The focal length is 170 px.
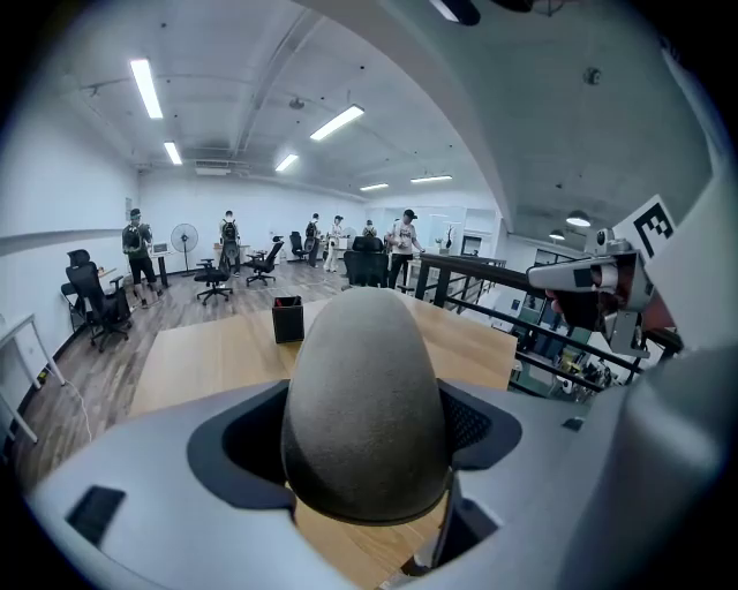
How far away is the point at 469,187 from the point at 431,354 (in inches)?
217.30

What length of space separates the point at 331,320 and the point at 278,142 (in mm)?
5370

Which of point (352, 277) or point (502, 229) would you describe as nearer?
point (352, 277)

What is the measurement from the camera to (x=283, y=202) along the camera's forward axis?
4.658 metres

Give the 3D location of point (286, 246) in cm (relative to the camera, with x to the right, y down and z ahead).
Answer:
(-254.2, -152.6, 518.0)

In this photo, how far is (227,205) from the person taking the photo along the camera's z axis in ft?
11.809

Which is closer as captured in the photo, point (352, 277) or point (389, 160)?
point (352, 277)

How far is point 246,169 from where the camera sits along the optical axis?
3547mm

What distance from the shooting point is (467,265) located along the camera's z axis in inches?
34.08

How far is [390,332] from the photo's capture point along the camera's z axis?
0.096 metres

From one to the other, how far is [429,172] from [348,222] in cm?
325.0

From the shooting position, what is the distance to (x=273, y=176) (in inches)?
163.54

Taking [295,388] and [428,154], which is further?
[428,154]

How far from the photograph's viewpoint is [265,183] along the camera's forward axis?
13.532 feet

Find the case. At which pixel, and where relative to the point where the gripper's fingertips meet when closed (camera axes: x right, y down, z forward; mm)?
[288, 322], offset (-232, 30, 367)

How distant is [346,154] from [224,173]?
134.96 inches

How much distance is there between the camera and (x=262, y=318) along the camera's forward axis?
603 millimetres

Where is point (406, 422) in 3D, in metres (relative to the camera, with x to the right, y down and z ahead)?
(0.019, 0.061, 0.070)
